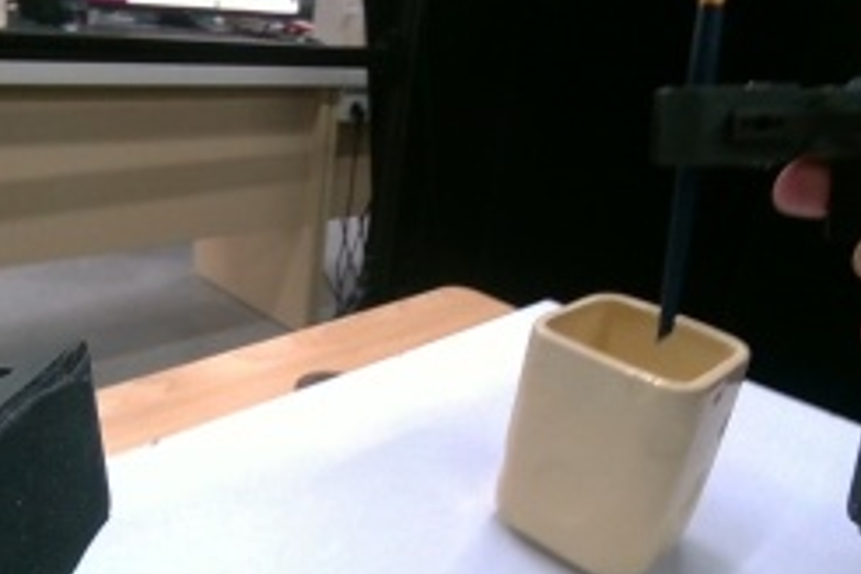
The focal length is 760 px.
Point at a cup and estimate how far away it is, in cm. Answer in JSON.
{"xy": [624, 407], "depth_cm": 31.9}
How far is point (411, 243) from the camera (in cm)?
161.5
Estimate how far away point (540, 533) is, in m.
0.368
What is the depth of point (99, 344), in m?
2.001
